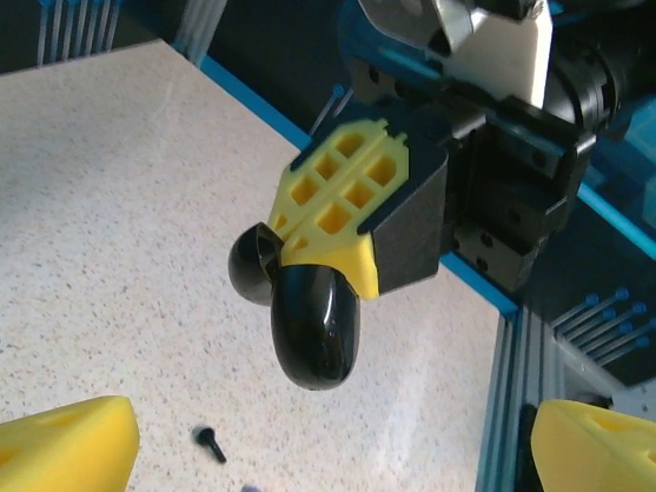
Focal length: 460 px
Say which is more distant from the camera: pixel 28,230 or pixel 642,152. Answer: Comparing pixel 642,152 and pixel 28,230, the more distant object is pixel 642,152.
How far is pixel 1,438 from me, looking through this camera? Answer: By my estimate, pixel 1,438 is 70 mm from the camera.
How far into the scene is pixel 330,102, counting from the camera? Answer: The distance from the camera to pixel 330,102 comes out to 753 mm.
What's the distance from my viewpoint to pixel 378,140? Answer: Pixel 378,140 sits 162 mm from the camera.
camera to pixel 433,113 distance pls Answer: Looking through the camera, pixel 433,113 is about 158 mm away.
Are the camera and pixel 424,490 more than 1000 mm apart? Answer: No.
